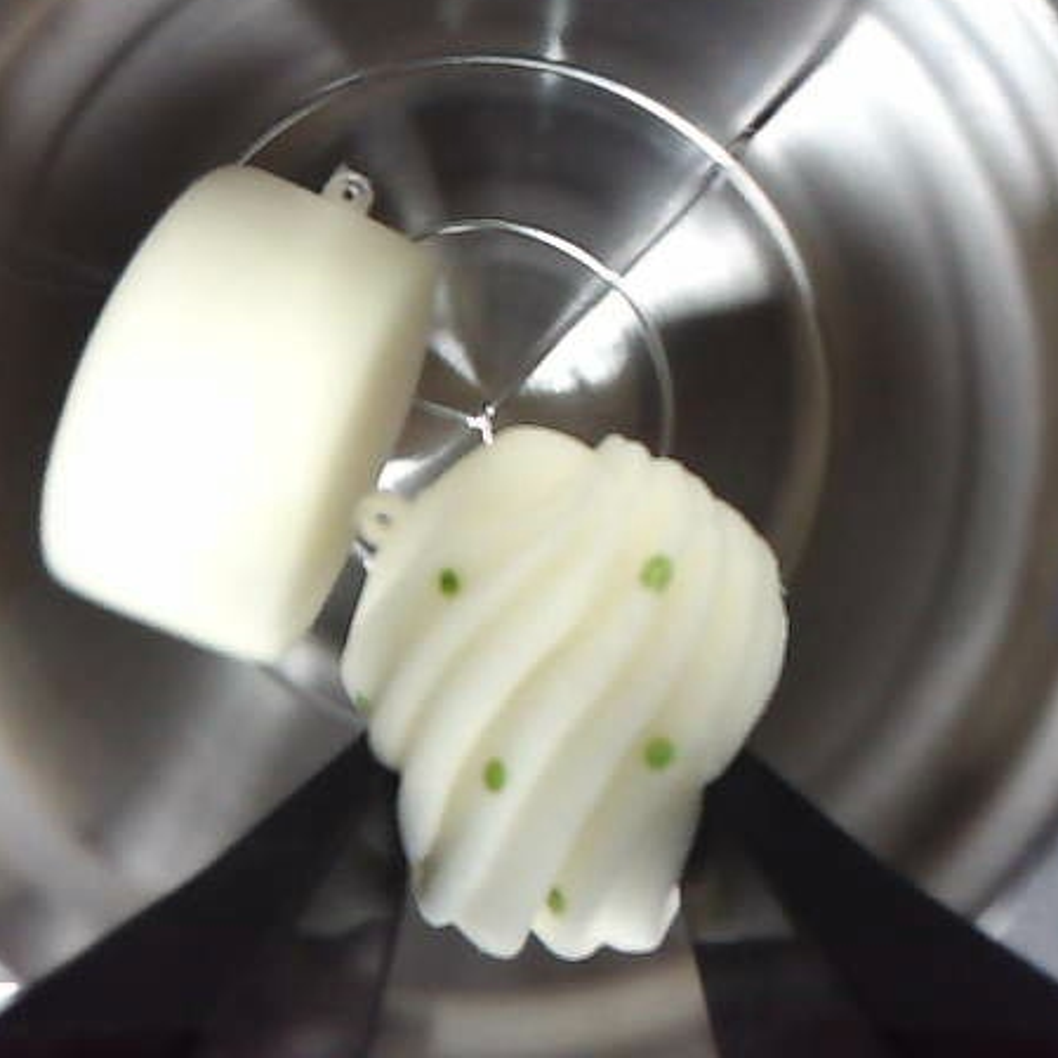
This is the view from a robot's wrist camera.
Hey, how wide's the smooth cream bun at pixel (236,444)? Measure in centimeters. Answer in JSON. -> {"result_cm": 3.6}
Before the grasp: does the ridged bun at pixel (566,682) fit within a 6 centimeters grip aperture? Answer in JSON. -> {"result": true}
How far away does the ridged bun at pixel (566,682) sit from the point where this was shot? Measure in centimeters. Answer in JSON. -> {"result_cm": 9.4}
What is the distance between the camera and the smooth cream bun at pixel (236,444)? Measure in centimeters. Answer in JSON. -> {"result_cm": 11.9}
